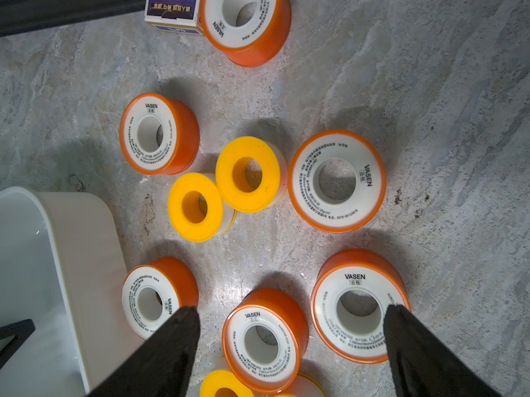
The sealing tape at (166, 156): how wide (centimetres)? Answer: 7.6 centimetres
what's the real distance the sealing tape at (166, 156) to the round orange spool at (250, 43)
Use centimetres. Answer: Roughly 11.4 centimetres.
